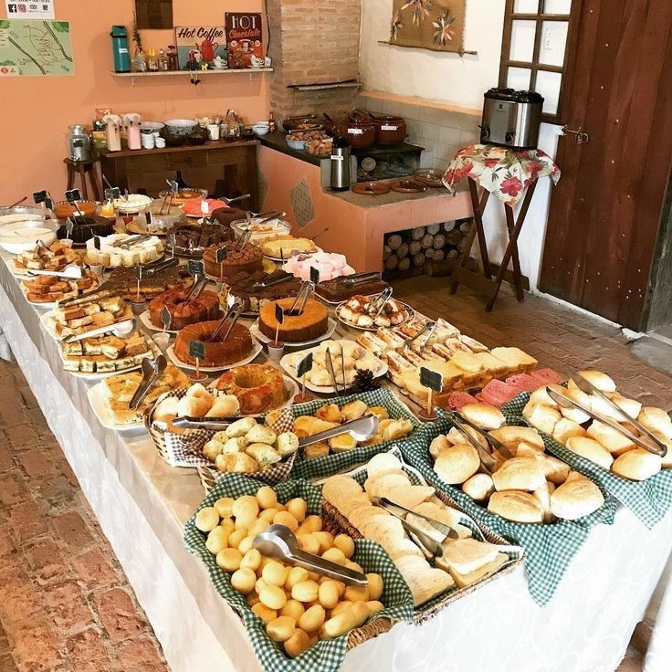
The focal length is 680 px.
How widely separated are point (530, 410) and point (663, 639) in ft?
2.67

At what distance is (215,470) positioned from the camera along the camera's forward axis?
1.71 meters

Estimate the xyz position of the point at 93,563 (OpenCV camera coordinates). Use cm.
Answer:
(-96, 90, 271)

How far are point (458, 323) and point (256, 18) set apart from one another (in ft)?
11.9

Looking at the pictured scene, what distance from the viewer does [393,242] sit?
18.3ft

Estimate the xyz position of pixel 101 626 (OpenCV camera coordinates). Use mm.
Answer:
(-829, 1029, 2420)

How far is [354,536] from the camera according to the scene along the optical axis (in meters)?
1.52

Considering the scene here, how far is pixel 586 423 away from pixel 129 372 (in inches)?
57.7

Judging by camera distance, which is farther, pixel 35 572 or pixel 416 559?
pixel 35 572

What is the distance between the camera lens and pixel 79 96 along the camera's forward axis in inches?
234

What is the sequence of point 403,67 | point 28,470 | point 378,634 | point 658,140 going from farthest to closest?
point 403,67 → point 658,140 → point 28,470 → point 378,634

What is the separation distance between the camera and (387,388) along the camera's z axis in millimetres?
2291

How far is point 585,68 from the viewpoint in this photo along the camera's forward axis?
179 inches

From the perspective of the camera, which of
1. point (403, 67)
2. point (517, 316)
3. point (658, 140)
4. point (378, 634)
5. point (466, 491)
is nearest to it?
point (378, 634)

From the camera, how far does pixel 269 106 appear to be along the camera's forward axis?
6824 millimetres

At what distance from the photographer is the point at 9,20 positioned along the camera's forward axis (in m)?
5.48

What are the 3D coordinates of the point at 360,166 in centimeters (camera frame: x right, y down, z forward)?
(21, -147, 593)

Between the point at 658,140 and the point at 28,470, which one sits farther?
the point at 658,140

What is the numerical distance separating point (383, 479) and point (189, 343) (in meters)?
0.85

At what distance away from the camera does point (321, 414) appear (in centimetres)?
198

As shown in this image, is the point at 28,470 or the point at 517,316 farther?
the point at 517,316

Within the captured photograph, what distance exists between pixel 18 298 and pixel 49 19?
3.60m

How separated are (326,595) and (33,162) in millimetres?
5664
